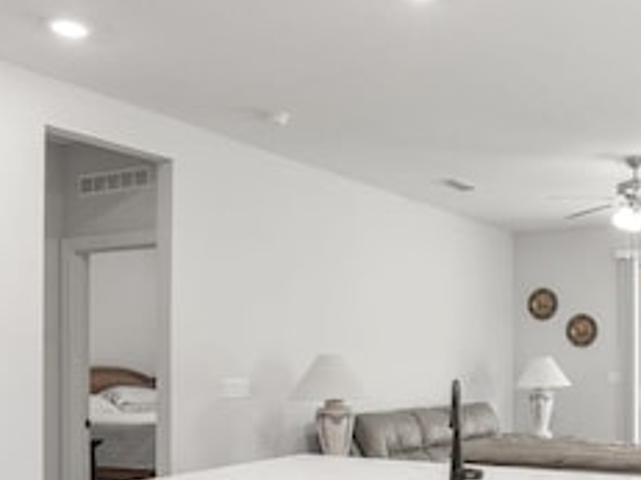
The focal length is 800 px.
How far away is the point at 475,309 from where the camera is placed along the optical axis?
7.49 m

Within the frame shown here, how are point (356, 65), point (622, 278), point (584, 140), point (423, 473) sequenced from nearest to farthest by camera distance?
point (423, 473) < point (356, 65) < point (584, 140) < point (622, 278)

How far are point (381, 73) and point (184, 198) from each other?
150 centimetres

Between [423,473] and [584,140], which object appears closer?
[423,473]

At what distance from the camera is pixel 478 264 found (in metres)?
7.58

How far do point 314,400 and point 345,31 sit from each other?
262cm

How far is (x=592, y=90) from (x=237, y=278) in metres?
2.36

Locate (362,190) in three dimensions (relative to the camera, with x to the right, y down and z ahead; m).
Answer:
(0.35, -0.35, 6.18)

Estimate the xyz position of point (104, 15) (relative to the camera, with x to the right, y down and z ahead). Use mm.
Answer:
(-757, -815, 3495)

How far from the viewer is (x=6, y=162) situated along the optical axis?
4117mm

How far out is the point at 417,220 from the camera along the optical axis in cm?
678

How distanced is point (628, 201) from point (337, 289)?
2.12 metres

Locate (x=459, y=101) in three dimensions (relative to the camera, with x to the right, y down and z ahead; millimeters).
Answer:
(722, -691, 4148)

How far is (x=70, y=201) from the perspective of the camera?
5536 millimetres

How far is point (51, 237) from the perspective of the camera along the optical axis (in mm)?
5496

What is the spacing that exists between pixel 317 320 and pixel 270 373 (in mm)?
607

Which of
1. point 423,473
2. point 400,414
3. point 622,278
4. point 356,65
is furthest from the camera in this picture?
point 622,278

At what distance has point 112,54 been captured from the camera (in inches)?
154

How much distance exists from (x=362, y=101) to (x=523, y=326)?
442 cm

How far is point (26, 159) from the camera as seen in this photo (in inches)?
164

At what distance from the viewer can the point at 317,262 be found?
223 inches

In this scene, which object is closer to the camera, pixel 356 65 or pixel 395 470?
pixel 395 470

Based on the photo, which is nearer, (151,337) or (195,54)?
(195,54)
